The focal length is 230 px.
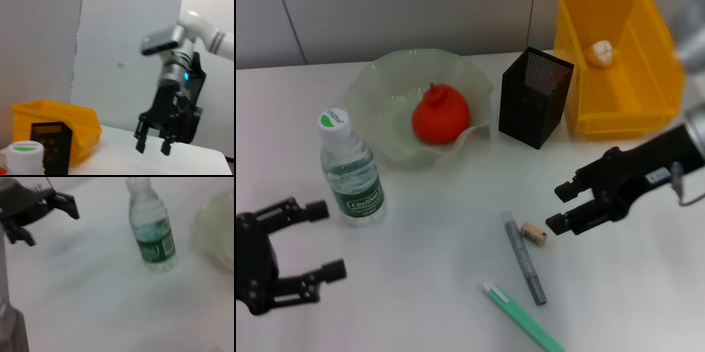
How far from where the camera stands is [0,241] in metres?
0.81

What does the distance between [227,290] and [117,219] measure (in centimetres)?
29.8

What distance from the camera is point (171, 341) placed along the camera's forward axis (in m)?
0.32

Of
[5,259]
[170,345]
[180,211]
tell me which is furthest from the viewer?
[5,259]

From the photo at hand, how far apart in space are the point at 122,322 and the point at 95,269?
0.14m

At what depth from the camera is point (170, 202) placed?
1.740 ft

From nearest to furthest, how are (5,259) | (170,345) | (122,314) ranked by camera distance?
(170,345), (122,314), (5,259)

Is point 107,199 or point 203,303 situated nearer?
point 203,303

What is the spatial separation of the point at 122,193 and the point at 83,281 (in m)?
0.29

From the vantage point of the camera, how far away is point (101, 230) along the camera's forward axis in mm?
542

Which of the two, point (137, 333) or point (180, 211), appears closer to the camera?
point (137, 333)

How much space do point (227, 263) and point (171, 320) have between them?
127 mm

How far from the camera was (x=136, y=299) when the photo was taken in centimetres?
38.3

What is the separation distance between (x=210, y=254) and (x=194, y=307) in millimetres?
106

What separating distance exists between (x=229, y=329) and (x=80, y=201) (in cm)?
51.2

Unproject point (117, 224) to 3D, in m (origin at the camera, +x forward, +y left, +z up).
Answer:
(0.537, -0.002, 0.091)

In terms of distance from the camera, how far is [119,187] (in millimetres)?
650

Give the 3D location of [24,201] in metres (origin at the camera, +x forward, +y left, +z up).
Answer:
(0.391, 0.151, 0.103)

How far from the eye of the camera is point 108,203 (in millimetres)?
612

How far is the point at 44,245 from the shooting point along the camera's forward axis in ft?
1.88

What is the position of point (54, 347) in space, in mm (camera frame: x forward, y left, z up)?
(374, 98, -130)

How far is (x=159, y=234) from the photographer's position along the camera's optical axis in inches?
13.93

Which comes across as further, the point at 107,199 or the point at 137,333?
the point at 107,199
